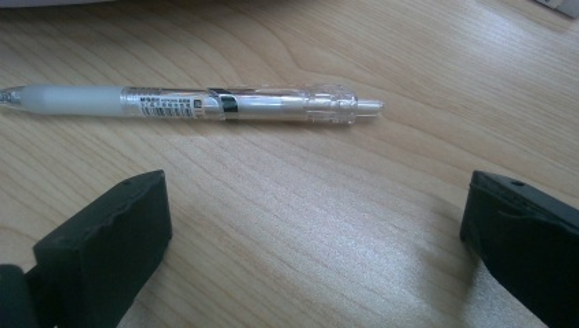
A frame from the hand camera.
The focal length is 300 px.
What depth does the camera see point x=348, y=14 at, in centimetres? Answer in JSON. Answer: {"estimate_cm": 14.4}
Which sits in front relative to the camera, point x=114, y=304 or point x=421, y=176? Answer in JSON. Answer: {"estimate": "point x=114, y=304"}
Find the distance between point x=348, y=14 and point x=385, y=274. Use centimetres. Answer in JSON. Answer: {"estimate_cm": 11.9}
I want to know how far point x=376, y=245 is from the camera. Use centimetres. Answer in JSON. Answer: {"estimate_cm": 9.5}
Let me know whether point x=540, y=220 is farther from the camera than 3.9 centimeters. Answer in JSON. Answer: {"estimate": true}
